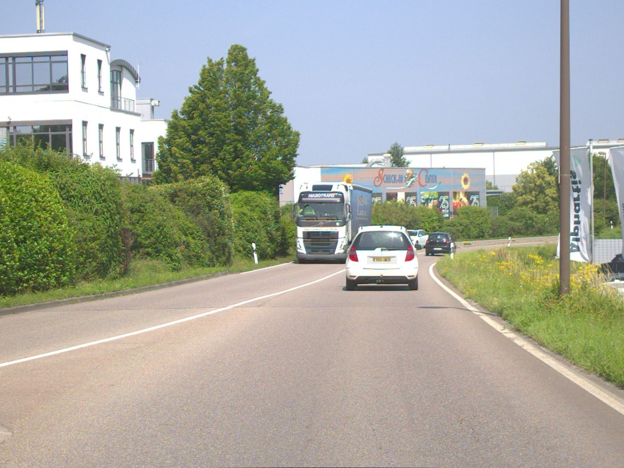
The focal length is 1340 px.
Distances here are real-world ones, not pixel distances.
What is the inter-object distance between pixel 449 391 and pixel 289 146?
186 ft

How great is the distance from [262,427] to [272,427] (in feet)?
0.35

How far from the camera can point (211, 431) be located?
954 centimetres

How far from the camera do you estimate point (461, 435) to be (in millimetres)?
9456

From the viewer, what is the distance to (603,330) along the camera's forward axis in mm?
15895

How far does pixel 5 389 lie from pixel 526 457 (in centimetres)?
541

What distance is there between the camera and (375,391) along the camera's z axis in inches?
470

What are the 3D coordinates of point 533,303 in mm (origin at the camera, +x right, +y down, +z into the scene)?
(3553, 1109, 21444)

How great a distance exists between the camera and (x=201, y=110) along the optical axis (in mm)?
67821

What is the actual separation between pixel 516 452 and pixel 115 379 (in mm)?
5184

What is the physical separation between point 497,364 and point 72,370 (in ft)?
14.7

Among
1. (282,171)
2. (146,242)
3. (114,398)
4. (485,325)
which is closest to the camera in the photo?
(114,398)

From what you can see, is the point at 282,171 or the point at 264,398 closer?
the point at 264,398

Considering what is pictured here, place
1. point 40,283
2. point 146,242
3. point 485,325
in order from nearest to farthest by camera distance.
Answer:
1. point 485,325
2. point 40,283
3. point 146,242

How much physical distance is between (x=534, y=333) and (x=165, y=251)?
2614 cm

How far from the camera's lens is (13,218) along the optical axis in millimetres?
27184

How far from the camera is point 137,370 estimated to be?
13.8 meters

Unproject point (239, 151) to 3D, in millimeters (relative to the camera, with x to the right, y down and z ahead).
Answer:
(-3616, -4112, 66676)

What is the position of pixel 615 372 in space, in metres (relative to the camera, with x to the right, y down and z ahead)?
(2.90, 1.31, 12.77)

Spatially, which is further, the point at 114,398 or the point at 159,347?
the point at 159,347

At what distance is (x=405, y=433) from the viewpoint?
9621 millimetres

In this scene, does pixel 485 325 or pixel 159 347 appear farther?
pixel 485 325

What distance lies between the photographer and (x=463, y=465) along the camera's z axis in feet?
27.3
